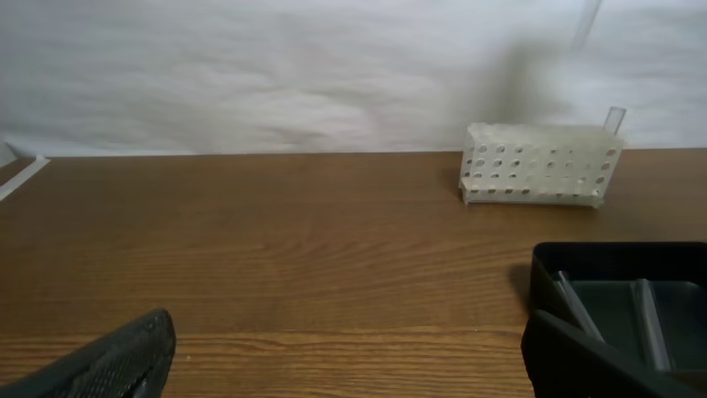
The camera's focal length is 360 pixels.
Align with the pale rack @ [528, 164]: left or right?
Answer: Right
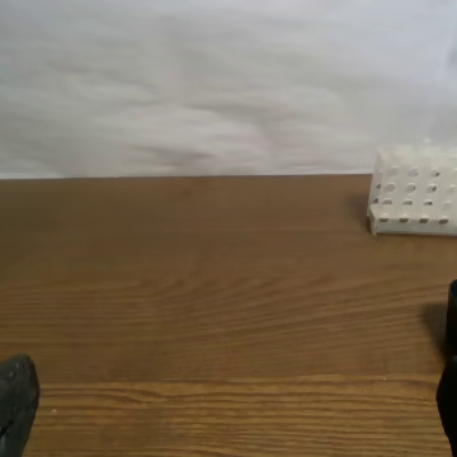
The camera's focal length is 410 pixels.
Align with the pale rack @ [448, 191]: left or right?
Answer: Right
